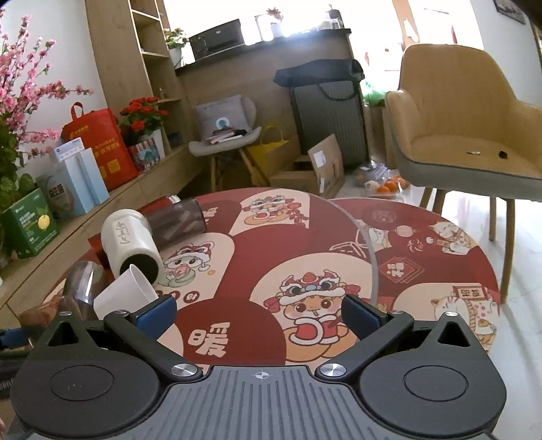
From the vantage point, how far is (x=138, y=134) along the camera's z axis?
1206mm

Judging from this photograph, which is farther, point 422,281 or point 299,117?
point 299,117

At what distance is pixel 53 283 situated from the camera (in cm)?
60.5

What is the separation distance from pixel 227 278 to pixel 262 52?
5.850 ft

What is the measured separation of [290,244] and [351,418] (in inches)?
11.80

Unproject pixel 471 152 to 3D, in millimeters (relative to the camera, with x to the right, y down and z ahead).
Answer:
(573, -229, 486)

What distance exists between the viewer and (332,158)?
54.14 inches

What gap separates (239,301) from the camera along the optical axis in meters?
0.262

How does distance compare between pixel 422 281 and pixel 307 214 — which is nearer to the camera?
pixel 422 281

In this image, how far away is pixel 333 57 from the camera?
54.97 inches

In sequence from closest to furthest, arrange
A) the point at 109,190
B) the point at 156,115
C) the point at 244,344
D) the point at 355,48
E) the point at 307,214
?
the point at 244,344 → the point at 307,214 → the point at 109,190 → the point at 156,115 → the point at 355,48

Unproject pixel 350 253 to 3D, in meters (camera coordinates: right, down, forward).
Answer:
(0.104, 0.021, 0.287)

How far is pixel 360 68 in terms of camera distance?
134.2cm

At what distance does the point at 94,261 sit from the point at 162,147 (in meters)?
1.155

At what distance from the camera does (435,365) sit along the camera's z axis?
49 millimetres

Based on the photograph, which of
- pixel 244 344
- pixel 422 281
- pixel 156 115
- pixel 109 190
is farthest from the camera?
pixel 156 115

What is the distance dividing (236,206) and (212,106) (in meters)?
1.359

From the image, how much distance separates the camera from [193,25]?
1.496 metres

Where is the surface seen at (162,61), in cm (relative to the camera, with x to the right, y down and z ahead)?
(-76.4, -133.1, 147.3)

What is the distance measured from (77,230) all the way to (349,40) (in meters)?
1.943

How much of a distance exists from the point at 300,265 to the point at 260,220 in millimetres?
146

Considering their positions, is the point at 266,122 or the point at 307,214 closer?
the point at 307,214

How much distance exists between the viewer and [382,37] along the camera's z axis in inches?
97.51
